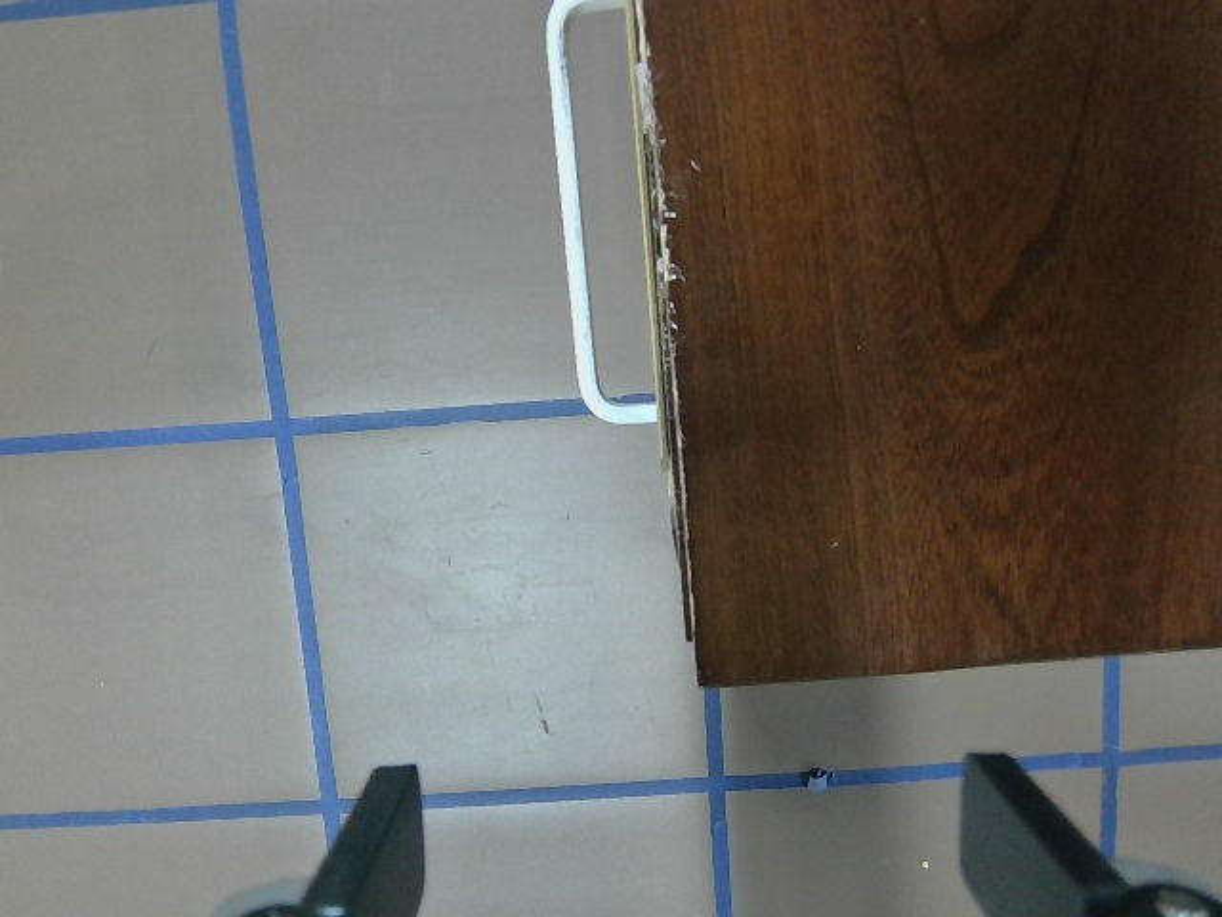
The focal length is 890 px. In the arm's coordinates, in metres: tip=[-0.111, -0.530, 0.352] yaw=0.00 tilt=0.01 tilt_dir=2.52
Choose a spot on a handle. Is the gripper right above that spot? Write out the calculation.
Handle: at (604, 409)
Going straight down, the gripper lands at: (648, 494)
Offset right in the picture: about -0.019 m
Offset up in the picture: about 0.058 m
Picture right, in the arm's axes = (cos(yaw), sin(yaw)) = (cos(0.00), sin(0.00)) = (1.000, 0.000)
Picture up, in the arm's axes = (-sin(yaw), cos(yaw)) = (0.000, 1.000)
Move = offset right * picture right + offset up * picture up = -0.019 * (1.000, 0.000) + 0.058 * (0.000, 1.000) = (-0.019, 0.058) m
New position = tip + move = (-0.111, -0.530) + (-0.019, 0.058) = (-0.130, -0.472) m
Length of the move = sqrt((-0.019)^2 + 0.058^2) = 0.061 m
Lined up (within 0.02 m)? 0.061 >= 0.02, so no
